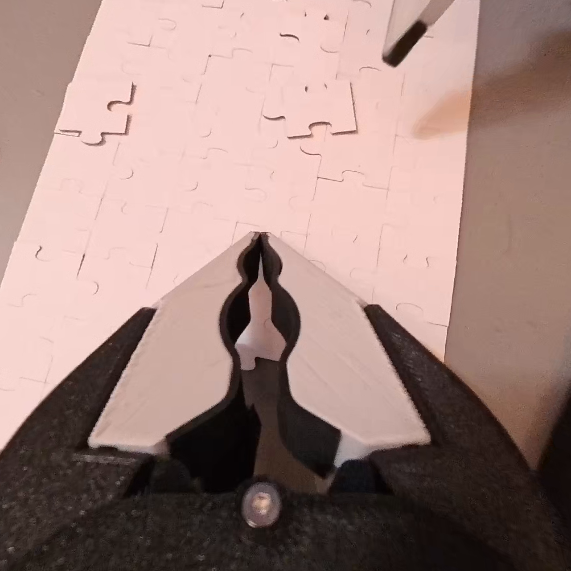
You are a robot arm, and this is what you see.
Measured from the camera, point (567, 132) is 6.6 inches away.
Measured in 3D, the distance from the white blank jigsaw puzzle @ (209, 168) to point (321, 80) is 2.7 inches.
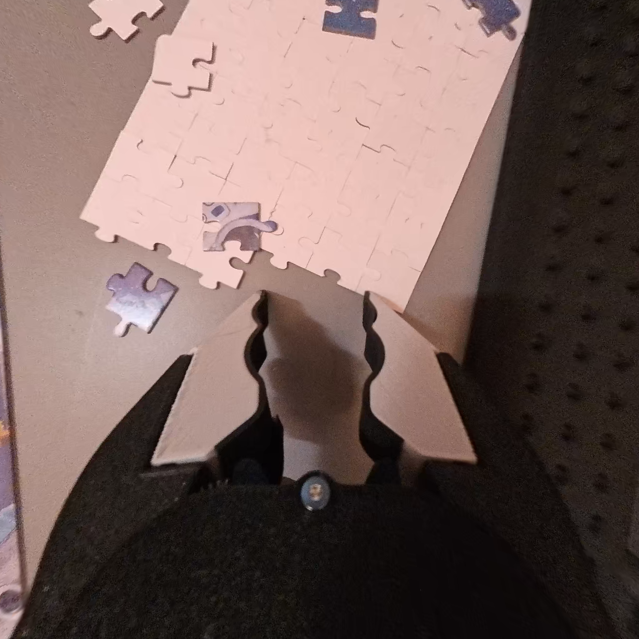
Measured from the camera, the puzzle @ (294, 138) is 6.2 inches away.
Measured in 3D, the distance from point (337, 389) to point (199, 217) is 5.0 inches.
